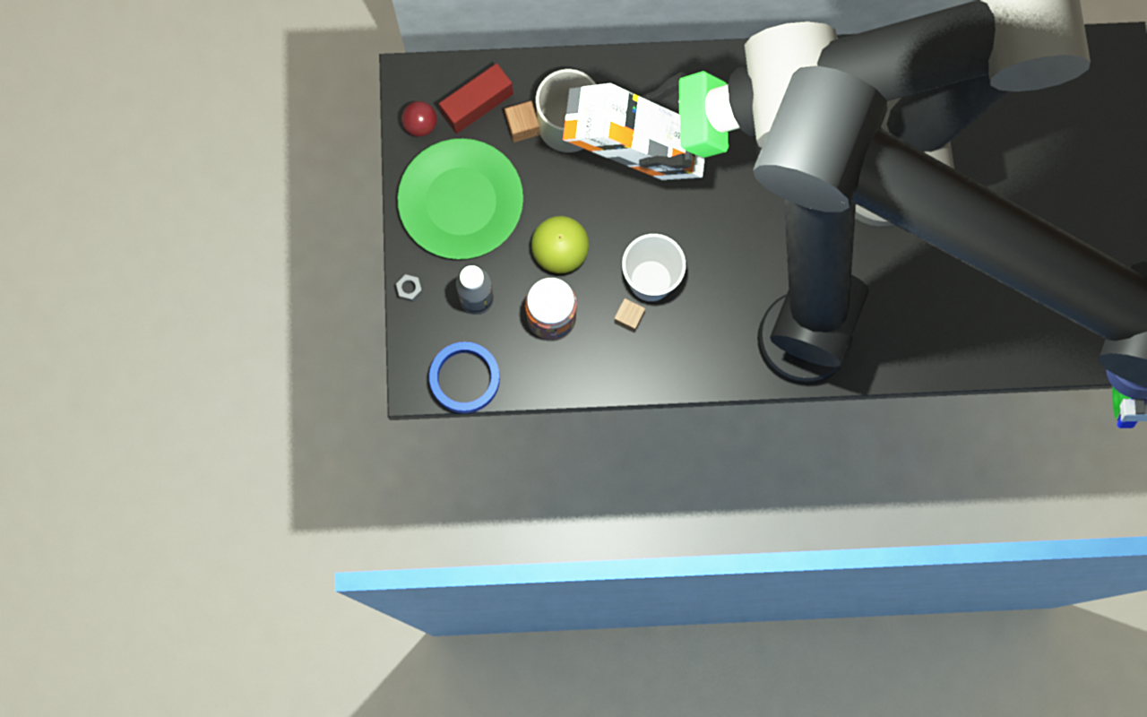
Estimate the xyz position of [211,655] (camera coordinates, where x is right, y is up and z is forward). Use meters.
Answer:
(-0.667, -0.547, 3.135)

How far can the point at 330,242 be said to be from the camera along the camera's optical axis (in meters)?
3.290

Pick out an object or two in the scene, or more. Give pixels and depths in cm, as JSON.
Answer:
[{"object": "nut", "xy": [406, 280], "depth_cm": 241.1}]

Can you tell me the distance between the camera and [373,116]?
131.50 inches

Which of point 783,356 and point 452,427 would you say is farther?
point 452,427

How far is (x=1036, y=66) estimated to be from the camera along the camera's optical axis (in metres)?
1.874

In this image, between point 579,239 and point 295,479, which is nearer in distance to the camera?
point 579,239

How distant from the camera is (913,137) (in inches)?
85.63

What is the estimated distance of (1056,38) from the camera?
1.849 m

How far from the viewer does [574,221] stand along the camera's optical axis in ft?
7.815

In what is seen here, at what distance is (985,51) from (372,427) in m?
1.638

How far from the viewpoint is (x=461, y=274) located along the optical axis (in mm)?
2297

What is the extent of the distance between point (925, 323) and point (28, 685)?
1781 millimetres

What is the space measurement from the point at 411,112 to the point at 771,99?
0.658 meters

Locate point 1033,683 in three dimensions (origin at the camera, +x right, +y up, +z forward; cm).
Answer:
(84.5, -59.6, 312.5)

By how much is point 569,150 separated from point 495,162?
0.353ft

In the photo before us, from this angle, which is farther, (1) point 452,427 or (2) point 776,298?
(1) point 452,427

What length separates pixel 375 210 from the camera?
3302mm
